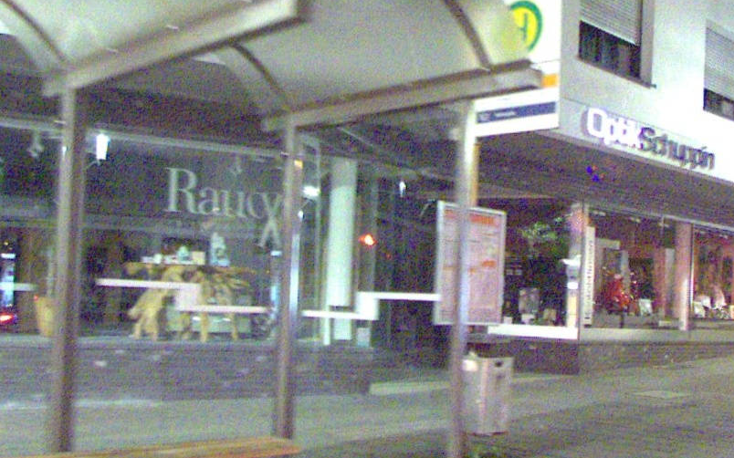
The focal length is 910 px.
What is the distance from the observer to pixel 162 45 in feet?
12.9

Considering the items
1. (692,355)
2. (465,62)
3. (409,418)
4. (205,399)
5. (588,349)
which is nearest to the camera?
(465,62)

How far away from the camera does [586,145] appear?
11.8 metres

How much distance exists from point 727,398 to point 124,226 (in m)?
11.1

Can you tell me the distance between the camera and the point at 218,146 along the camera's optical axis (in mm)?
10038

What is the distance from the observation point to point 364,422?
8293mm

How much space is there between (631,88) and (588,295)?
318cm

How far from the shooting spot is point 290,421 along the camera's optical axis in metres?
8.22

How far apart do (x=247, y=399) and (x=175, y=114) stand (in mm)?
2932

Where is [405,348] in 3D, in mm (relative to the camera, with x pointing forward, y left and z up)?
(14415, -588, -1840)

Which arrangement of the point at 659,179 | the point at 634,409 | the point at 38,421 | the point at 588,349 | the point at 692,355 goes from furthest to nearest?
1. the point at 692,355
2. the point at 659,179
3. the point at 588,349
4. the point at 634,409
5. the point at 38,421

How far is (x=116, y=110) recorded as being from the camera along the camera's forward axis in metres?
8.99

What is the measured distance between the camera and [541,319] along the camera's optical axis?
14.0 meters

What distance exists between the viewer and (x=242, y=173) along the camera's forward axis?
15339mm

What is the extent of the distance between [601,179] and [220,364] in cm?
711

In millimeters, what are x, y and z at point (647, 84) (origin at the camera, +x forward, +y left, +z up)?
(14930, -4380, 2168)

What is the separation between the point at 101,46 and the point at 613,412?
22.5 feet

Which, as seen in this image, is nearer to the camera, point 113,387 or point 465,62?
point 465,62

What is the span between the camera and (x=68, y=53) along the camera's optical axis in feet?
14.7

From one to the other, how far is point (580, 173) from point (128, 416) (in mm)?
7978

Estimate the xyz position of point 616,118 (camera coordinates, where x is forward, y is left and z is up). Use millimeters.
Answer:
(11762, -3075, 1316)

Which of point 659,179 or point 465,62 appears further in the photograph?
point 659,179

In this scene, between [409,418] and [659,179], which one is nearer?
[409,418]
